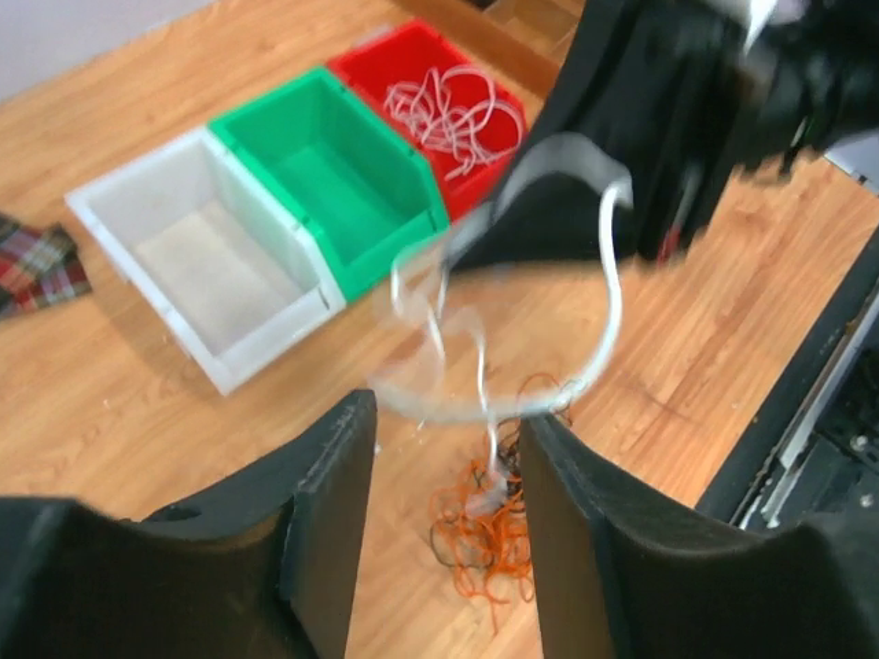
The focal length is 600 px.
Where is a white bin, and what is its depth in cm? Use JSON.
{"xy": [221, 260], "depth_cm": 51.4}
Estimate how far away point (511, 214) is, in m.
0.234
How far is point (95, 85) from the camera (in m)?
0.573
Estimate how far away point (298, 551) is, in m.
0.089
